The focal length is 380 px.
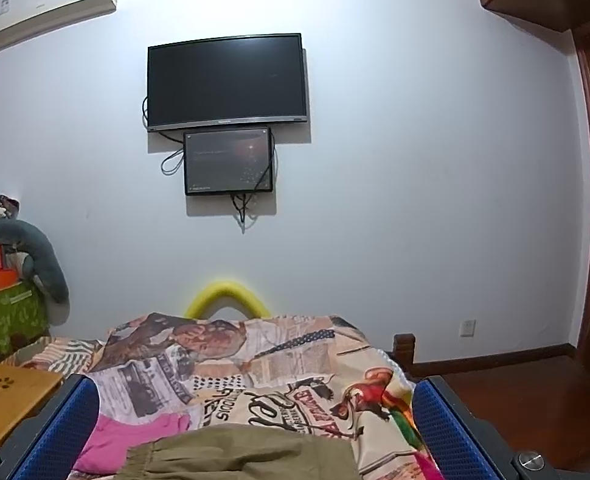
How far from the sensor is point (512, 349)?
1896mm

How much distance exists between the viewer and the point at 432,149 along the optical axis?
1736 millimetres

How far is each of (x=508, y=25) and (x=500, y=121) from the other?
642 millimetres

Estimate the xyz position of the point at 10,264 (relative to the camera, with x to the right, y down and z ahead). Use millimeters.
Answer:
(-1369, 88, 1442)

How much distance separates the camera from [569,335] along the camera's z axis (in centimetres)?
191.6

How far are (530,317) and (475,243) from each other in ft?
2.055

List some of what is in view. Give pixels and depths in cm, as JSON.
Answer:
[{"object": "air conditioner", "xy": [52, 3], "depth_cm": 140.5}, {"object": "newspaper-print bedspread", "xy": [265, 378], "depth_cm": 82.2}]

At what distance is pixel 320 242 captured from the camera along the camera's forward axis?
175.2 cm

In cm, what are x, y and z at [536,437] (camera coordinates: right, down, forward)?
(105.1, 78.4, 118.3)

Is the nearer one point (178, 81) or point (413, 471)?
point (413, 471)

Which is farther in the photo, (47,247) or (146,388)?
(47,247)

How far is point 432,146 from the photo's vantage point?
173.5cm

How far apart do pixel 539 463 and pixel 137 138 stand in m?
1.869

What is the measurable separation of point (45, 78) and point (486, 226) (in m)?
2.481

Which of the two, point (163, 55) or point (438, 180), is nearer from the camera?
point (163, 55)

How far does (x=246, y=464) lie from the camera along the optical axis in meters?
0.454

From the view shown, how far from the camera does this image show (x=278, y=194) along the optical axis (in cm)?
171.9

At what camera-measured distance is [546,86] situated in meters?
1.735
